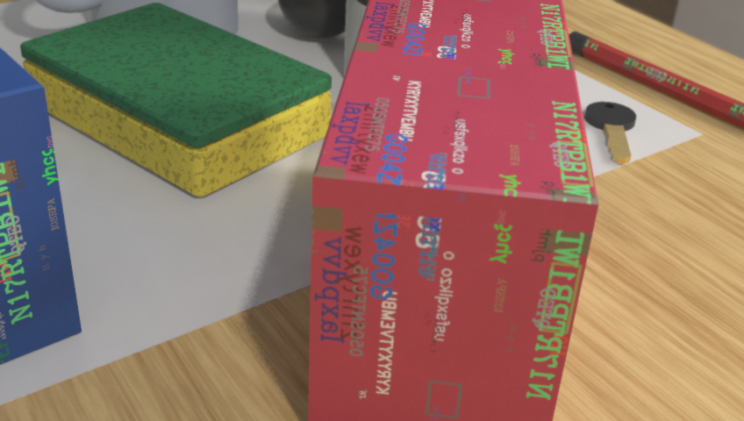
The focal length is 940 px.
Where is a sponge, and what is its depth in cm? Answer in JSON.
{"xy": [181, 95], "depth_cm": 33.1}
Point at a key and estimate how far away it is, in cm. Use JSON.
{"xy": [612, 126], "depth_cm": 37.8}
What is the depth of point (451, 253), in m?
0.200
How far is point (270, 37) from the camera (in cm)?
44.5
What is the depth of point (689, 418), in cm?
24.6
